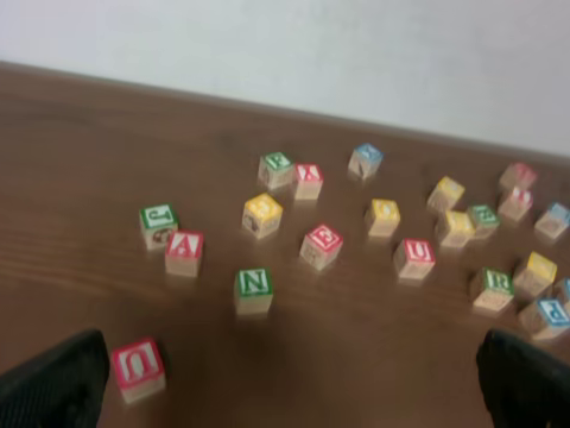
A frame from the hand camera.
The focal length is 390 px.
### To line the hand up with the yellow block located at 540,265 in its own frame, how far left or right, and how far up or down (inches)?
Right 11 in, then down 6 in.

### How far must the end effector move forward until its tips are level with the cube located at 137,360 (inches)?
About 5 in.

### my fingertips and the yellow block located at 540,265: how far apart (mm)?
roughly 430 mm

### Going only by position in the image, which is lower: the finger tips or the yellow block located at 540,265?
The finger tips.

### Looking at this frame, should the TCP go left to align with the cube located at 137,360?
yes

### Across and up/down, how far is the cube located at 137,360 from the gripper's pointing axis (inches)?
Left 4 in, then down 6 in.

